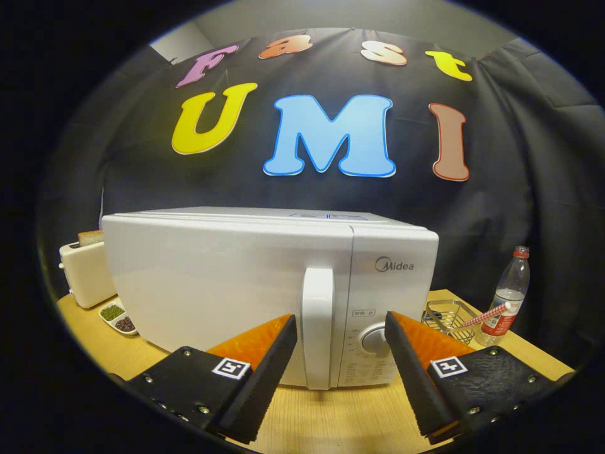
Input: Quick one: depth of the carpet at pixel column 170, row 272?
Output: I don't see any carpet in this image.
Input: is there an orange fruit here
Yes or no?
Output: no
Input: Does the camera see the white box-shaped microwave at pixel column 261, row 284 from a shorter distance than the point at column 395, row 207? Yes or no?
Output: yes
